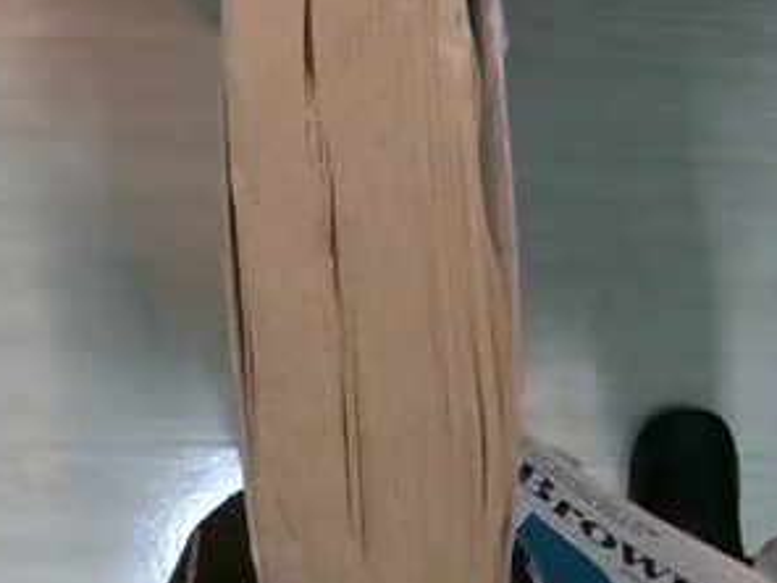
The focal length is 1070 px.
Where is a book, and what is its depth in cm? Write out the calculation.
Position in the image: (368, 145)
Edges: (242, 419), (514, 409)
Apparent size = √((514 - 242)² + (419 - 409)²) = 272 px
Physical size ≈ 1.7 cm
Depth = focal length · physical size / apparent size = 1070 · 1.7 / 272 = 6.7 cm
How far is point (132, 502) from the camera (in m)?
0.631
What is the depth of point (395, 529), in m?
0.066
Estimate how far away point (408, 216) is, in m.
0.067
